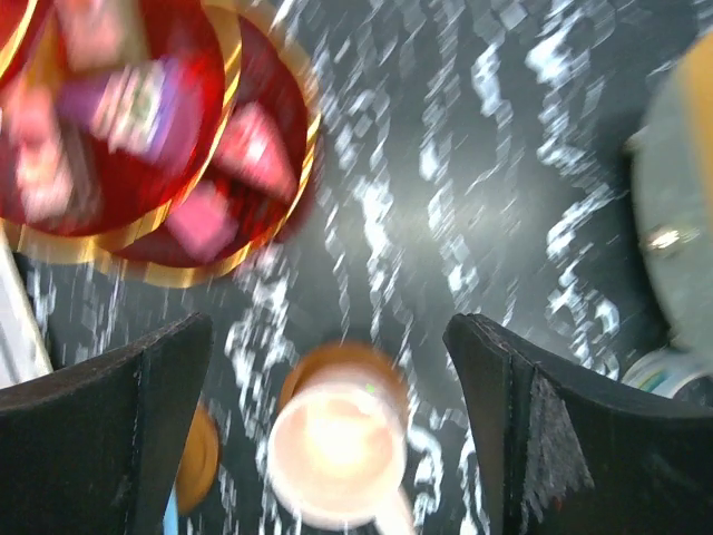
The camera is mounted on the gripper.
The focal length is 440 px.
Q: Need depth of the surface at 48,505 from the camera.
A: The camera is 6.8 cm from the surface at 48,505.
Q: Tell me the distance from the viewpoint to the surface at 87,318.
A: Looks like 39.5 cm.
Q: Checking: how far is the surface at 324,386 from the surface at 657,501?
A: Around 27.7 cm, point to point.
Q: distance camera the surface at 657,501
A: I'd estimate 5.9 cm.
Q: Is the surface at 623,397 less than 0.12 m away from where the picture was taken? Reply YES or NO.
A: YES.
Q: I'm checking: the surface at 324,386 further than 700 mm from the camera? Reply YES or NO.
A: NO.
